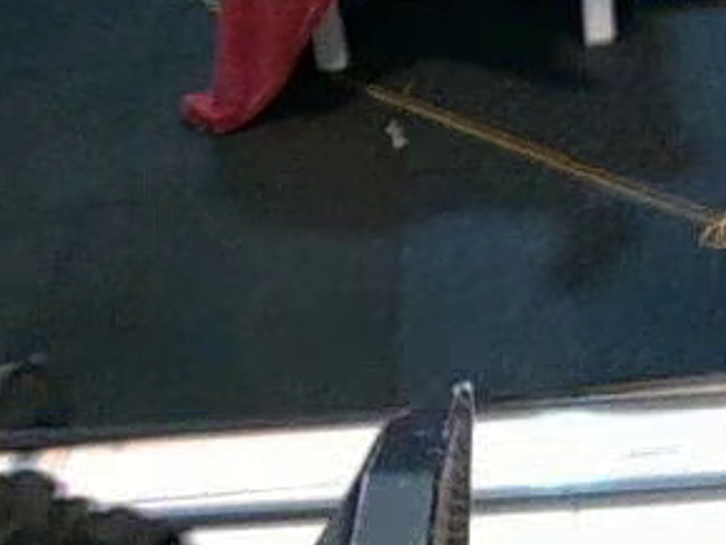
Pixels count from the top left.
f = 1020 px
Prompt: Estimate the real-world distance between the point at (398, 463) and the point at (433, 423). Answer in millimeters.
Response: 7 millimeters.

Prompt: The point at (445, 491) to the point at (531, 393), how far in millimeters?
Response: 1032 millimeters.

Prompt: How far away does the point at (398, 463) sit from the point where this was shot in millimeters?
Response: 88 millimeters.

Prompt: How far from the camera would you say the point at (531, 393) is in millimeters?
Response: 1096 millimeters.

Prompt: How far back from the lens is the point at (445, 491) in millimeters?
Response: 85 millimeters.

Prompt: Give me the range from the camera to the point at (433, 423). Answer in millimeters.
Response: 94 millimeters.

